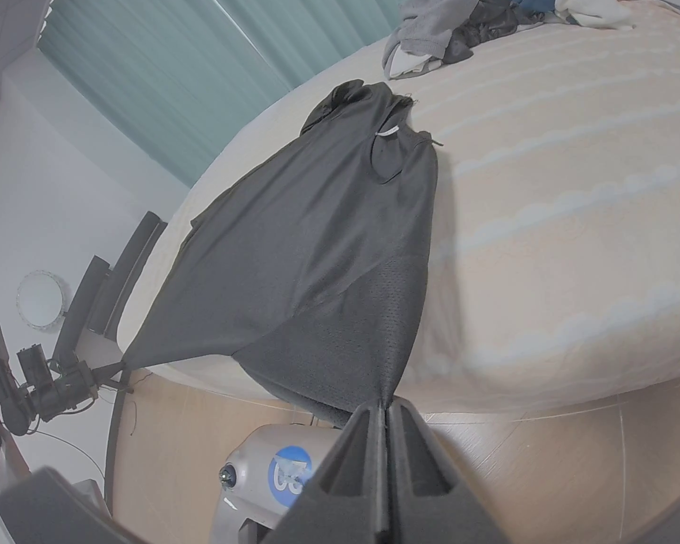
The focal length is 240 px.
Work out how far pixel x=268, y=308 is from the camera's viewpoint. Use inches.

9 in

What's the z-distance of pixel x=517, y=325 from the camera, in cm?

11 cm

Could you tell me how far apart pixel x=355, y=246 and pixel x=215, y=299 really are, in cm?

21 cm

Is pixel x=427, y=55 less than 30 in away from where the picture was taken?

yes

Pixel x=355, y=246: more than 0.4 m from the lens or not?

no

